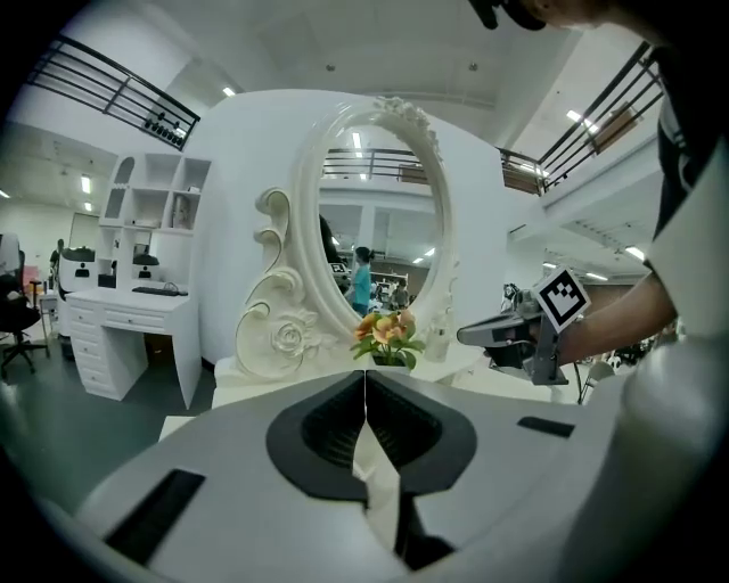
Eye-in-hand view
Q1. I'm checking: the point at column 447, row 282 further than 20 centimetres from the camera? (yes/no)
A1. yes

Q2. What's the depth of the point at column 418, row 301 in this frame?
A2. I'd say 52.5 centimetres.

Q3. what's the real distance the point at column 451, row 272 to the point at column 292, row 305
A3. Around 51.7 centimetres, point to point.

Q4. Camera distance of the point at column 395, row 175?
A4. Around 281.0 centimetres.

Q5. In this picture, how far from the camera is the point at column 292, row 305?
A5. Maybe 27.5 centimetres.

